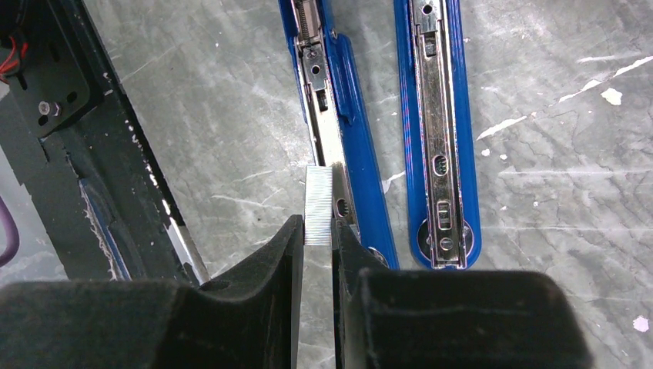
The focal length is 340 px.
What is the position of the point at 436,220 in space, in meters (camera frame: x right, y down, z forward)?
(0.049, 0.018, 0.157)

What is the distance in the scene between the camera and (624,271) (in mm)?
162

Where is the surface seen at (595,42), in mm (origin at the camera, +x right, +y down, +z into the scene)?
(124, -66, 155)

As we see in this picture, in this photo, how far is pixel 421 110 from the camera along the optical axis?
0.152 m

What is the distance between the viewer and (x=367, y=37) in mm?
184

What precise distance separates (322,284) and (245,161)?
9.2cm

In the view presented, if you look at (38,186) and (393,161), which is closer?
(393,161)

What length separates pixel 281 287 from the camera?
0.077m

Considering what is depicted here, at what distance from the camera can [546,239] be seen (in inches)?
6.71

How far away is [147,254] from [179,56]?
5.66 inches

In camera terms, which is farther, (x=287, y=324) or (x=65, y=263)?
(x=65, y=263)

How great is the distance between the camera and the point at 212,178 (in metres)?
0.223

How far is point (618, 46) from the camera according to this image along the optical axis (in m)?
0.153

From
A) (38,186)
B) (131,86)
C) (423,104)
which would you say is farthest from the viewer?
(38,186)

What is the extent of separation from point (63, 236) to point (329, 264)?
0.717ft

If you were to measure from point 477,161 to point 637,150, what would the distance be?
70mm

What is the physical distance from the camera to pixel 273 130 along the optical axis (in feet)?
0.678

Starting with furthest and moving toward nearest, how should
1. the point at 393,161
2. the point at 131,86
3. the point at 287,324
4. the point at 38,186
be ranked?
1. the point at 38,186
2. the point at 131,86
3. the point at 393,161
4. the point at 287,324

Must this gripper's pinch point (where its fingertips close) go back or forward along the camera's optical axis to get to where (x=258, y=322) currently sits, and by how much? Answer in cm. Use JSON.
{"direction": "back", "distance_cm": 9.6}

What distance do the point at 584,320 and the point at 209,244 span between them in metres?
0.224

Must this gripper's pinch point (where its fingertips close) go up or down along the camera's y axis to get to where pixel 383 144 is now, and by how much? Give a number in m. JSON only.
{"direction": "up", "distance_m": 0.040}

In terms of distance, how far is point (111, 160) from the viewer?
0.245 meters

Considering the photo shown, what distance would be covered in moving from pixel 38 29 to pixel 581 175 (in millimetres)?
359

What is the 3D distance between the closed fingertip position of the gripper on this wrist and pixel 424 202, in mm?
62

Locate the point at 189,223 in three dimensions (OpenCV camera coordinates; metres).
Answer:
(-0.100, 0.028, 0.233)

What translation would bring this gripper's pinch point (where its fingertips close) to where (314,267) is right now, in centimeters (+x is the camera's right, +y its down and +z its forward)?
(-0.5, 3.4, 6.0)
